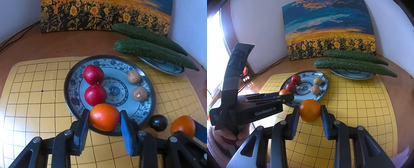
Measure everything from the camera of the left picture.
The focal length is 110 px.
> Report the depth value at the spot at pixel (180,58).
1) 11.2 inches 2) 8.0 inches
2
> Ranking the red-orange tomato-like fruit at (104,116) and the spot at pixel (143,34) by distance from the camera, which comes out farther?
1) the spot at pixel (143,34) 2) the red-orange tomato-like fruit at (104,116)
1
> How much deeper does the spot at pixel (86,47) sit in the image than the spot at pixel (48,55)?
1) 0.9 inches 2) 0.5 inches 3) 1.4 inches 4) 2.4 inches
3
> Is the spot at pixel (94,103) more than 4 inches from where the picture was taken?
1) Yes 2) No
1
